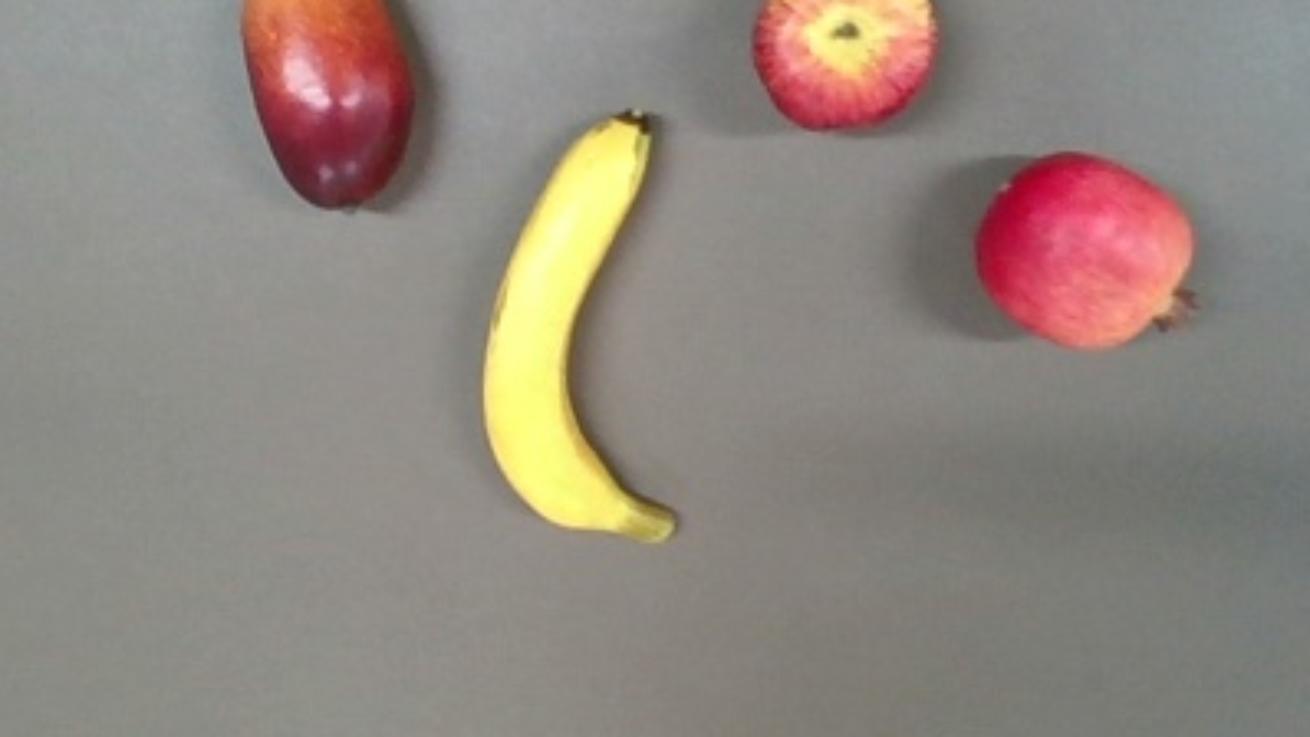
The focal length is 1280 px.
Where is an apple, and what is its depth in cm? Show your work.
Location: (844, 37)
Opposite edges: (755, 39), (936, 39)
Apparent span = 936 - 755 = 181 px
True span: about 6.8 cm
Distance from the camera = focal length * true span / apparent span = 1280 * 6.8 / 181 = 48.1 cm
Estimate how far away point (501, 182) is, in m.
0.58
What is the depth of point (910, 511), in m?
0.58
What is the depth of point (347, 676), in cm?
63.3
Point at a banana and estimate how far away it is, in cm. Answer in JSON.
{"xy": [541, 449], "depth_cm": 56.4}
